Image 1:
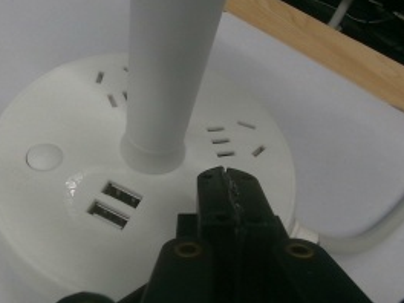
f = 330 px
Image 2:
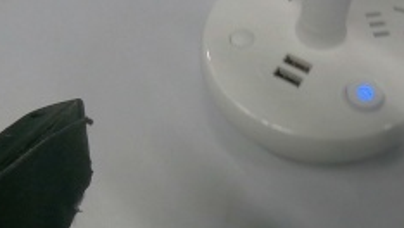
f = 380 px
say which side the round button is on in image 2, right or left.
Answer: Right.
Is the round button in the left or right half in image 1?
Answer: Left.
